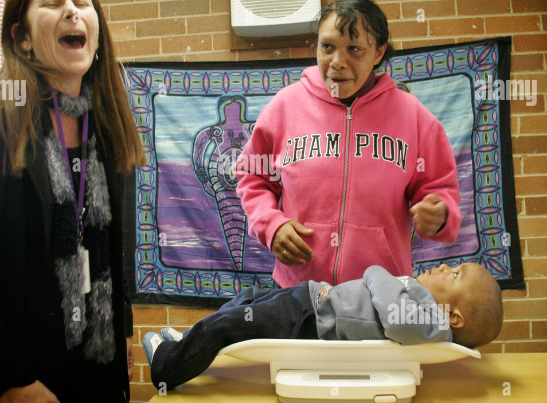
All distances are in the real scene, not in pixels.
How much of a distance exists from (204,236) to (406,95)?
3.00 ft

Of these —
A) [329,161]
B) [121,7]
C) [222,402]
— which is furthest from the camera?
[121,7]

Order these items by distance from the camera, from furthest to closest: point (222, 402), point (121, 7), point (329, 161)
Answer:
point (121, 7), point (329, 161), point (222, 402)

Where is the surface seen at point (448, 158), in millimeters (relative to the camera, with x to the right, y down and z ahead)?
(520, -130, 1388)

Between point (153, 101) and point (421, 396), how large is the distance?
141cm

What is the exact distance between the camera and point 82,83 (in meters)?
1.15

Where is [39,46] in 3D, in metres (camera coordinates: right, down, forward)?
(-0.57, -0.38, 1.08)

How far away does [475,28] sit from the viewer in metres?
1.79

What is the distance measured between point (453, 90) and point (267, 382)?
1304 millimetres

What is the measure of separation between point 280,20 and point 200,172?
66 cm

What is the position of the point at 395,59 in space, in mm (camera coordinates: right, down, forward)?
(480, -560, 1809)

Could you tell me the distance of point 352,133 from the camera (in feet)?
4.45

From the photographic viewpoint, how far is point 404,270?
139 cm

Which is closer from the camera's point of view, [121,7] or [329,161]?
[329,161]

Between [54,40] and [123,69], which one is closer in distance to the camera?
[54,40]

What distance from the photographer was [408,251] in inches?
55.8

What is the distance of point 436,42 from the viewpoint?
180 cm

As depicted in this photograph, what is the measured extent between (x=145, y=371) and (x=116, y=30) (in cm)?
136

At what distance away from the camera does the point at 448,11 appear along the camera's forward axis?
178 cm

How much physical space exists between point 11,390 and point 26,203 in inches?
16.5

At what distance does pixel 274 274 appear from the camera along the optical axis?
149cm

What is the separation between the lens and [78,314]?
110cm
